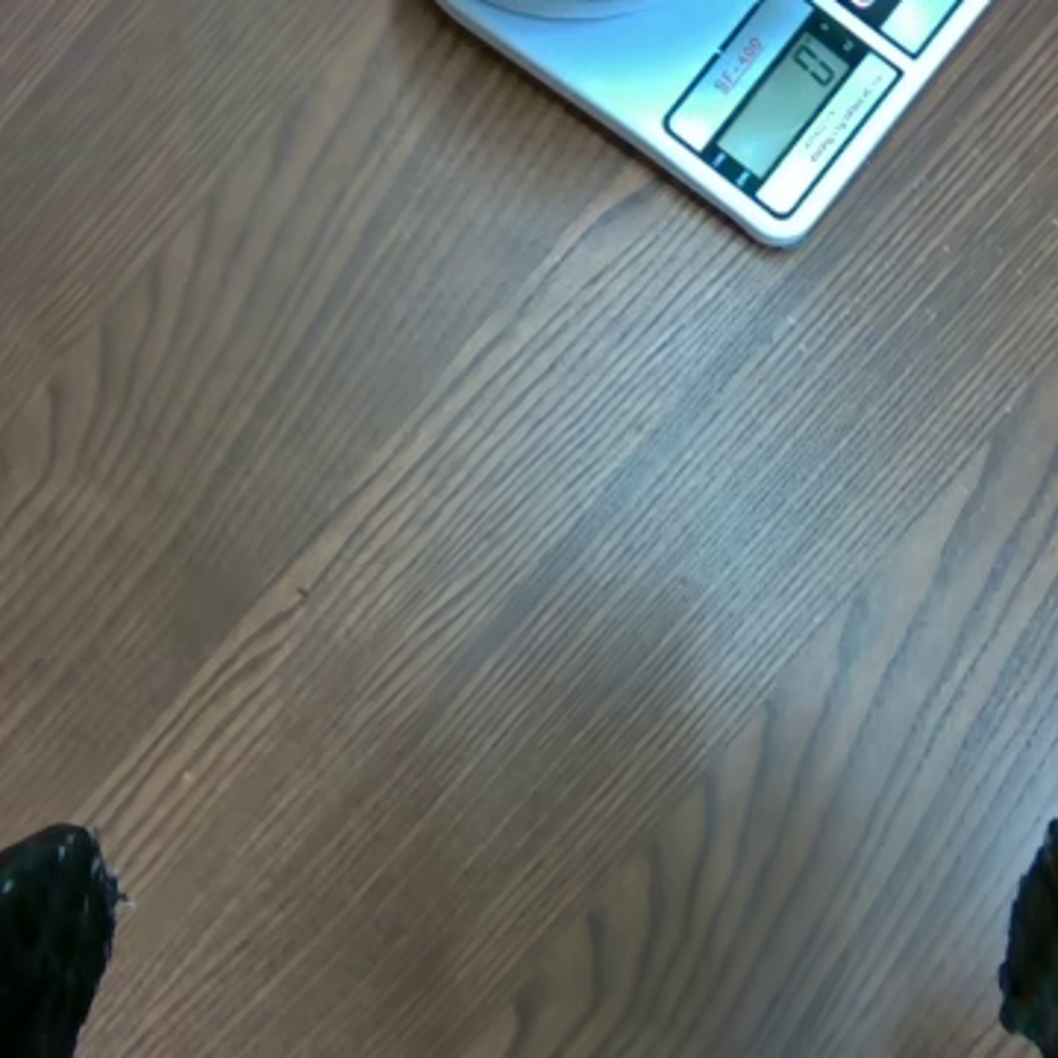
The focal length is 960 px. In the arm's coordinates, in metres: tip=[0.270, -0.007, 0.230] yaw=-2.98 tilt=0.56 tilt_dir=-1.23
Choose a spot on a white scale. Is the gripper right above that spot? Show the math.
White scale: at (756, 89)
Where the gripper would land: (645, 690)
Gap right in the image ~ 0.039 m
Gap up in the image ~ 0.208 m
Image right, in the arm's axes = (cos(yaw), sin(yaw)) = (cos(-2.98), sin(-2.98)) = (-0.987, -0.161)
Image up, in the arm's axes = (-sin(yaw), cos(yaw)) = (0.161, -0.987)
Move = gap right * image right + gap up * image up = 0.039 * (-0.987, -0.161) + 0.208 * (0.161, -0.987) = (-0.005, -0.212) m
Goal = tip + move = (0.270, -0.007) + (-0.005, -0.212) = (0.265, -0.219) m
Distance to move = sqrt((-0.005)**2 + (-0.212)**2) = 0.212 m
Lined up (within 0.02 m)? 0.212 >= 0.02, so no
